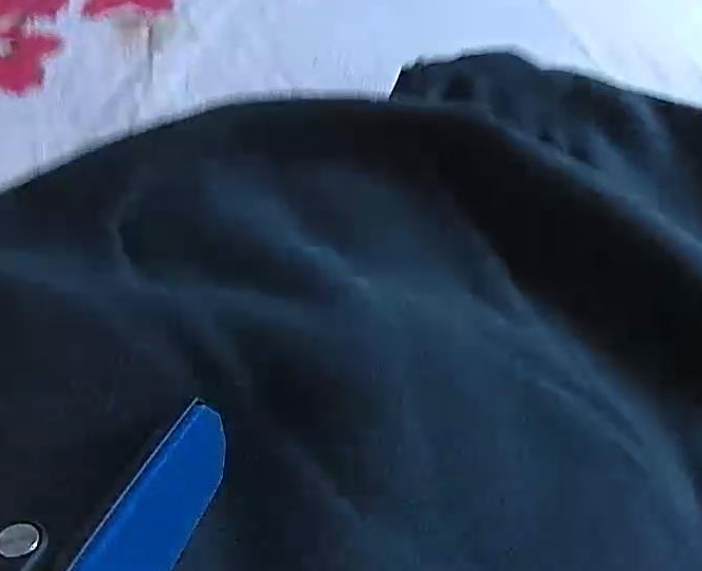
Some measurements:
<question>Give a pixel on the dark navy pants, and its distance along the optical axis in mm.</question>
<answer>(445,362), 176 mm</answer>
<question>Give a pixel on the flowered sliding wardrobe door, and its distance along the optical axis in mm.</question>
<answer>no flowered sliding wardrobe door in this image</answer>
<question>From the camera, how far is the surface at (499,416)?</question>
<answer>170 mm</answer>
